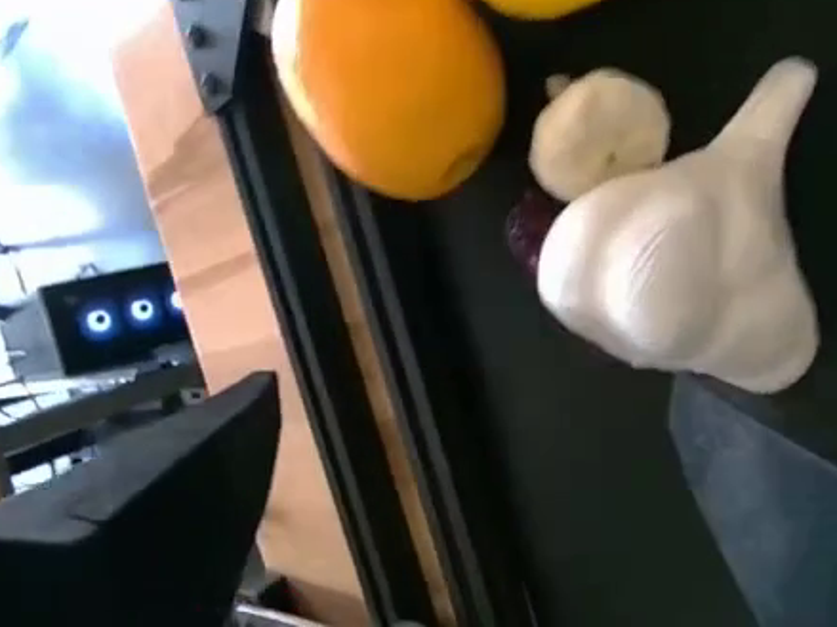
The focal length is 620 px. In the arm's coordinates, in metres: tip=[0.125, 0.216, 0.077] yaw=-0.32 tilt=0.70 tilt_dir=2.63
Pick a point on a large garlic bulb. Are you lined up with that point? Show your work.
Large garlic bulb: at (685, 267)
Spot straight below the gripper: (644, 309)
Offset right in the picture: about 0.021 m
Offset up in the picture: about 0.020 m
Picture right, in the arm's axes = (cos(yaw), sin(yaw)) = (cos(-0.32), sin(-0.32)) = (0.949, -0.315)
Picture up, in the arm's axes = (-sin(yaw), cos(yaw)) = (0.315, 0.949)
Move = offset right * picture right + offset up * picture up = 0.021 * (0.949, -0.315) + 0.020 * (0.315, 0.949) = (0.026, 0.012) m
New position = tip + move = (0.125, 0.216) + (0.026, 0.012) = (0.151, 0.228) m
Length of the move = sqrt(0.026^2 + 0.012^2) = 0.029 m
Lined up (within 0.02 m)? 0.029 >= 0.02, so no
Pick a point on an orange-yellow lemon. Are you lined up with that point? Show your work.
Orange-yellow lemon: at (387, 65)
Spot straight below the gripper: (644, 309)
Offset right in the picture: about -0.050 m
Offset up in the picture: about 0.062 m
Picture right, in the arm's axes = (cos(yaw), sin(yaw)) = (cos(-0.32), sin(-0.32)) = (0.949, -0.315)
Picture up, in the arm's axes = (-sin(yaw), cos(yaw)) = (0.315, 0.949)
Move = offset right * picture right + offset up * picture up = -0.050 * (0.949, -0.315) + 0.062 * (0.315, 0.949) = (-0.028, 0.075) m
New position = tip + move = (0.125, 0.216) + (-0.028, 0.075) = (0.097, 0.291) m
Length of the move = sqrt((-0.028)^2 + 0.075^2) = 0.080 m
Lined up (within 0.02 m)? 0.080 >= 0.02, so no
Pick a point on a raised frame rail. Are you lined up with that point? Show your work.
Raised frame rail: at (285, 227)
Spot straight below the gripper: (644, 309)
Offset right in the picture: about -0.145 m
Offset up in the picture: about 0.011 m
Picture right, in the arm's axes = (cos(yaw), sin(yaw)) = (cos(-0.32), sin(-0.32)) = (0.949, -0.315)
Picture up, in the arm's axes = (-sin(yaw), cos(yaw)) = (0.315, 0.949)
Move = offset right * picture right + offset up * picture up = -0.145 * (0.949, -0.315) + 0.011 * (0.315, 0.949) = (-0.134, 0.056) m
New position = tip + move = (0.125, 0.216) + (-0.134, 0.056) = (-0.009, 0.272) m
Length of the move = sqrt((-0.134)^2 + 0.056^2) = 0.145 m
Lined up (within 0.02 m)? 0.145 >= 0.02, so no
